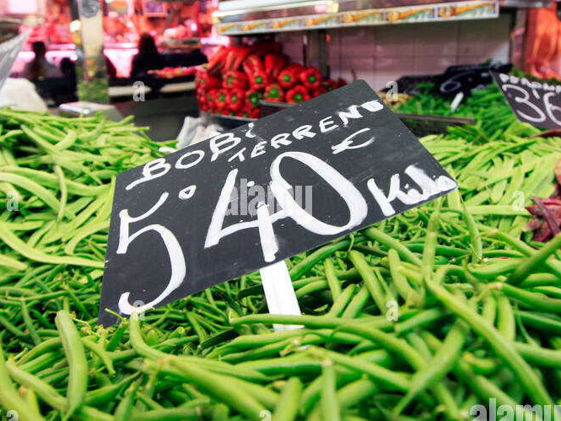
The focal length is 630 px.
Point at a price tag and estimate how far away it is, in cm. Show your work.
Position in the image: (260, 197)
Edges: (105, 263), (412, 137)
Span in pixels = √((412 - 105)² + (263 - 137)²) = 332 px
Physical span ≈ 21.5 cm
Depth = focal length × physical span / span in pixels = 630 × 21.5 / 332 = 40.8 cm
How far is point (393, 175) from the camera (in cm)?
40.3
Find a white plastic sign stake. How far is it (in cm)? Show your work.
Position in the image: (280, 293)
Edges: (273, 263), (288, 330)
Span in pixels = √((288 - 273)² + (330 - 263)²) = 69 px
Physical span ≈ 4.0 cm
Depth = focal length × physical span / span in pixels = 630 × 4.0 / 69 = 36.5 cm
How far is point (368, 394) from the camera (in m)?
0.30
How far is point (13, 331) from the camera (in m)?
0.42
